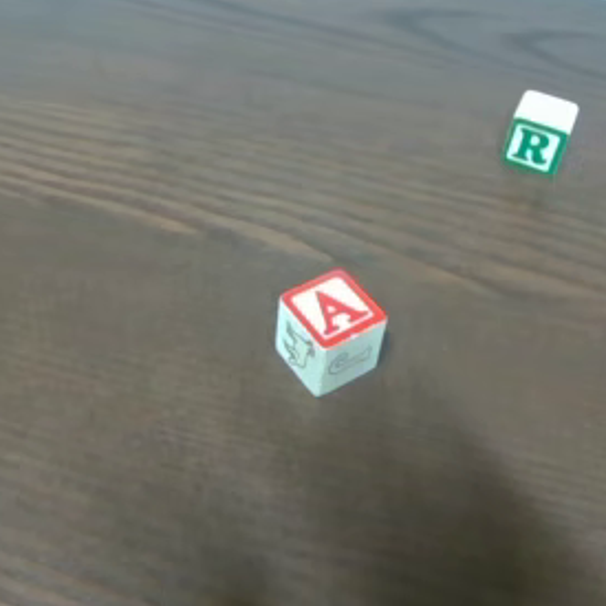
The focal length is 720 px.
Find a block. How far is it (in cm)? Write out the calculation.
Position in the image: (329, 311)
Edges: (283, 355), (376, 304)
Apparent span = sqrt((376 - 283)^2 + (355 - 304)^2) = 106 px
Physical span: about 4.1 cm
Distance = focal length * physical span / apparent span = 720 * 4.1 / 106 = 27.8 cm
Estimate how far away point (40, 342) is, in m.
0.280
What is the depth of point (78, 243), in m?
0.321
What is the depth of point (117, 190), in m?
0.349
